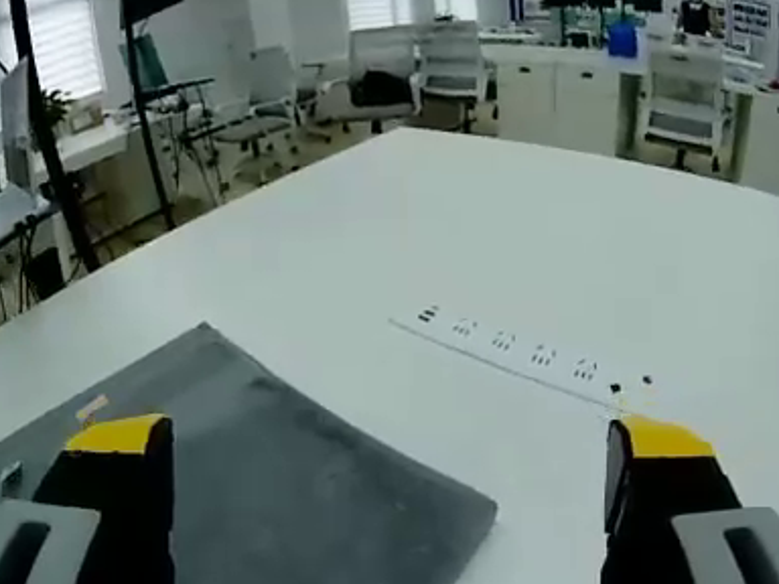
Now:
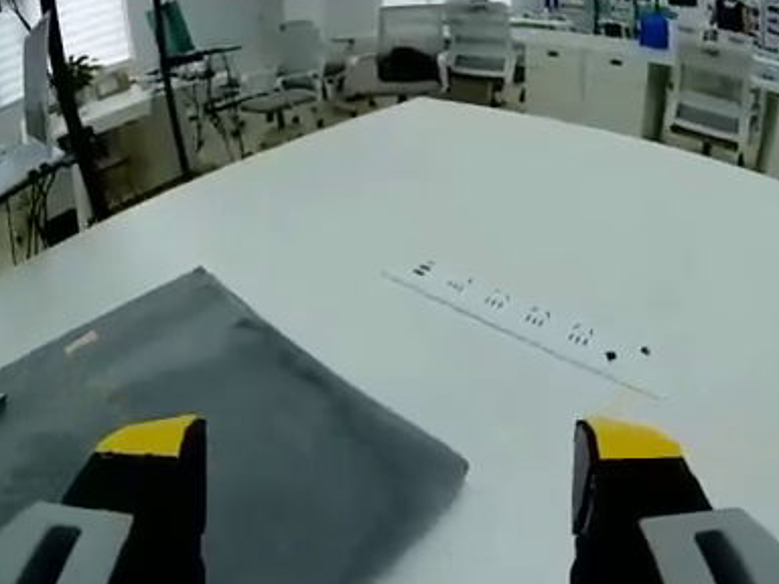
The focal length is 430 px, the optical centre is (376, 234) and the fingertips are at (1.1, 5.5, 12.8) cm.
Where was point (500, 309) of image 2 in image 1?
[506, 351]
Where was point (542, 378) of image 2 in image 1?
[554, 416]
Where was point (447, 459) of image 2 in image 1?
[476, 502]
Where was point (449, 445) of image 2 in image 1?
[476, 489]
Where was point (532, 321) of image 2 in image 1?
[539, 360]
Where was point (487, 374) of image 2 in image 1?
[503, 417]
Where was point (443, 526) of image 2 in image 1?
[475, 568]
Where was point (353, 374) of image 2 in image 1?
[375, 429]
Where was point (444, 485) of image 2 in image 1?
[475, 528]
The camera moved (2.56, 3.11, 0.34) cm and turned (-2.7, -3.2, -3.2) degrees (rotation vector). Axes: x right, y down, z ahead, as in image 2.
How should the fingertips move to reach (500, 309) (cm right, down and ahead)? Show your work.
Same point in image 1: (506, 351)
Lens distortion: too large to triangulate
Estimated depth ≈ 36.9 cm
Right of the camera ≈ 11.0 cm
Down from the camera ≈ 6.7 cm
From the fingertips = (right, down, depth) - fingertips = (11.0, 6.7, 36.9) - (1.1, 5.5, 12.8) = (9.9, 1.2, 24.1) cm
Between the fingers? no
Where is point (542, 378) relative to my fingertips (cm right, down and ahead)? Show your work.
Same point in image 1: (554, 416)
Lens distortion: too large to triangulate
Estimated depth ≈ 29.6 cm
Right of the camera ≈ 12.6 cm
Down from the camera ≈ 10.9 cm
From the fingertips = (right, down, depth) - fingertips = (12.6, 10.9, 29.6) - (1.1, 5.5, 12.8) = (11.5, 5.4, 16.8) cm
Between the fingers? no
